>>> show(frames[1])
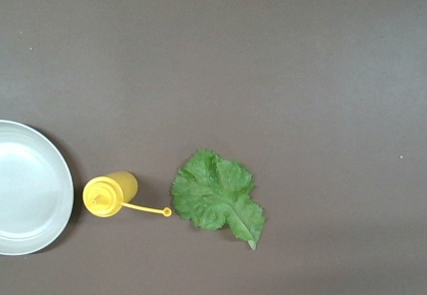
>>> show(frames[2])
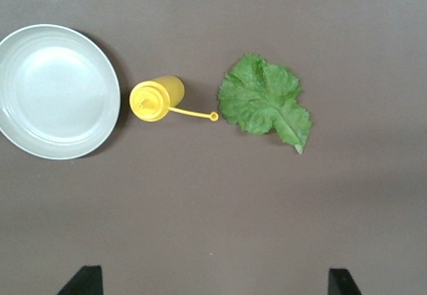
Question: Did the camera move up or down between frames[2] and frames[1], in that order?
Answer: Up.

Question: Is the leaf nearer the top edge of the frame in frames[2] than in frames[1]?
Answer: Yes.

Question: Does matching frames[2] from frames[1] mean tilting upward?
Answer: No.

